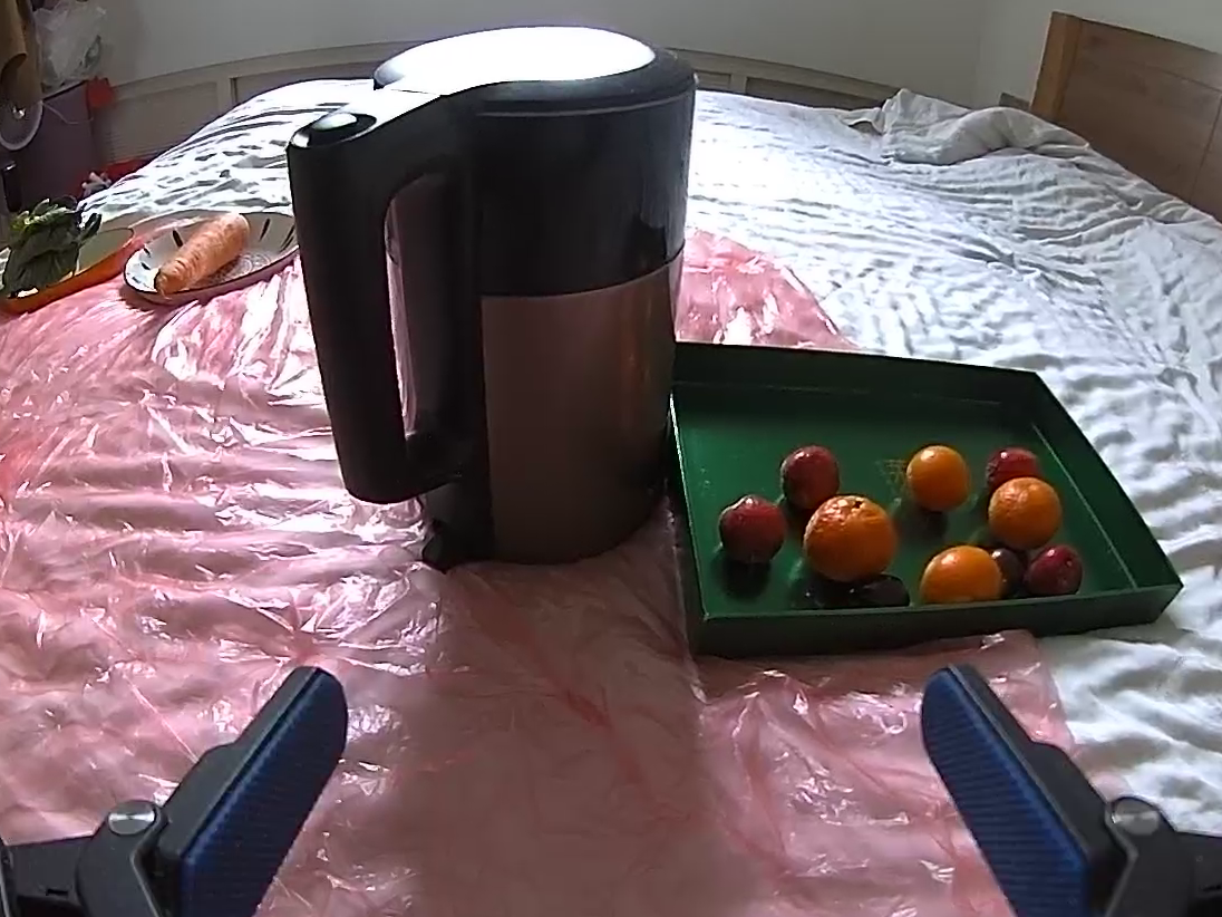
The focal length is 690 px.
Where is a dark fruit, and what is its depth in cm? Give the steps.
Pixel: (754, 530)
Edges: (752, 495), (752, 563)
Span in pixels = 563 - 495 = 68 px
Actual span ≈ 3.4 cm
Depth = focal length × actual span / span in pixels = 690 × 3.4 / 68 = 34.5 cm
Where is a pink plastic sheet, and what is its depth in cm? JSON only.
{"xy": [605, 897], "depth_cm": 18.4}
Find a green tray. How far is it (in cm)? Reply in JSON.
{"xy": [742, 404], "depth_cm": 44.9}
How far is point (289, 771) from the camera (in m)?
0.086
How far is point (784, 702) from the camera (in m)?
0.259
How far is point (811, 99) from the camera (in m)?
1.898
